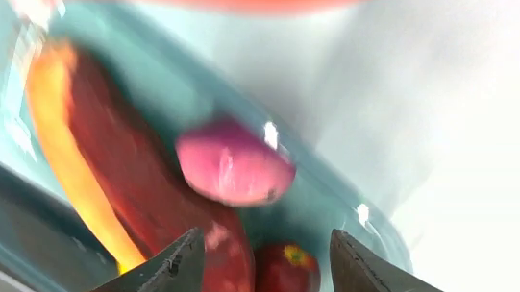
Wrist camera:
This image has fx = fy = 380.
(1) Tell me: right or left, which direction moves the gripper toward the orange-and-maroon slice?
a: right
b: left
Solution: b
(2) Relative to the gripper, is the pink-purple onion on the right?
a: Yes
b: No
Solution: b
